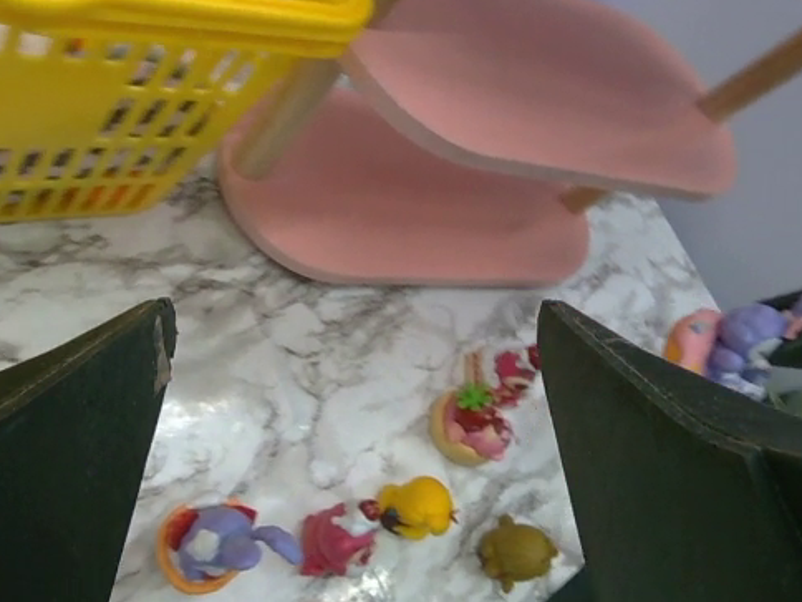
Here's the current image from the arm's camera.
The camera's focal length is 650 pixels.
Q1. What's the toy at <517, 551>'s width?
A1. It measures about 0.043 metres.

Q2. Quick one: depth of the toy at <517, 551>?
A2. 0.440 metres from the camera.

